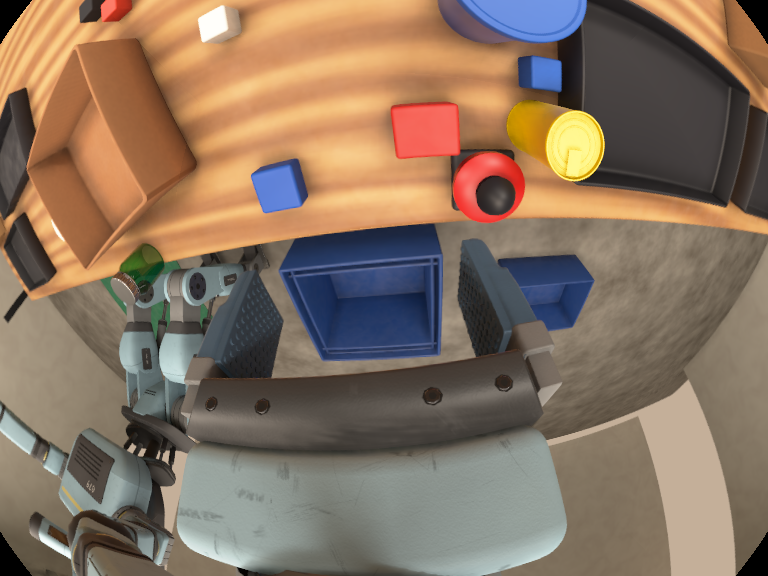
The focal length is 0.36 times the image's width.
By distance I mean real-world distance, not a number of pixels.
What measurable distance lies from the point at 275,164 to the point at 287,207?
0.164ft

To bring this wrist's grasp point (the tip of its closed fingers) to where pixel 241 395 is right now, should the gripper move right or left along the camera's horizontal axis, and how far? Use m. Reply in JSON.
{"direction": "left", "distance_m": 0.028}

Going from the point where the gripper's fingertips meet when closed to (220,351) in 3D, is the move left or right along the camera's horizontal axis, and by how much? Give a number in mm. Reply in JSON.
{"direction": "left", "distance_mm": 48}

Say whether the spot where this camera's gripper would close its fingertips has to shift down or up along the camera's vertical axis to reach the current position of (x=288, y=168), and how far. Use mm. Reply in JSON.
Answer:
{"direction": "up", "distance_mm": 118}

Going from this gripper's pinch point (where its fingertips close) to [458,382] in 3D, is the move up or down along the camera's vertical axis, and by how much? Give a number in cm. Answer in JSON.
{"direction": "down", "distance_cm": 2.4}

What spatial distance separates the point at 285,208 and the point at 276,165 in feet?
0.159

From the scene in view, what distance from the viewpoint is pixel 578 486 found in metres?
3.229

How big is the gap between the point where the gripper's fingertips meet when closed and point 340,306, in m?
1.308

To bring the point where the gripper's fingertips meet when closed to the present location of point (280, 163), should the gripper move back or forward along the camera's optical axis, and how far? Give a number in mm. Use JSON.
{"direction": "forward", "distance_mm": 124}

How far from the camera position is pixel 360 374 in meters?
0.067

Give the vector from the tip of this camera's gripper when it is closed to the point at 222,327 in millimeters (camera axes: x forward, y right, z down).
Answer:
(-38, -52, 17)

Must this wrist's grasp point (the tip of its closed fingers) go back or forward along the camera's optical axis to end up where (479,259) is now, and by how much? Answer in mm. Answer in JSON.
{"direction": "back", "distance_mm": 26}

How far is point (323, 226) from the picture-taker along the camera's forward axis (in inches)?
12.74

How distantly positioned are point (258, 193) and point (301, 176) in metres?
0.050

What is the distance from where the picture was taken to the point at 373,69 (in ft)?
0.666

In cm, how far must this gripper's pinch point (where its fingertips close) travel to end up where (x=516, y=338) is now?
7.7

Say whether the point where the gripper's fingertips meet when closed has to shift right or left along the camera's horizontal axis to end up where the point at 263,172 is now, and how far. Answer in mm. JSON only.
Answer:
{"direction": "left", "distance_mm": 113}

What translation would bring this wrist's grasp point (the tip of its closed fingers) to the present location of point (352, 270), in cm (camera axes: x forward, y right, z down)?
(78.3, -9.5, -5.7)

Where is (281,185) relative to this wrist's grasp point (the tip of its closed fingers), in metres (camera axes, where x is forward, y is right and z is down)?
(0.126, -0.095, -0.105)

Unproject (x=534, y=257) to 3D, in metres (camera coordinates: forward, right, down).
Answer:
(1.248, 0.767, -0.155)
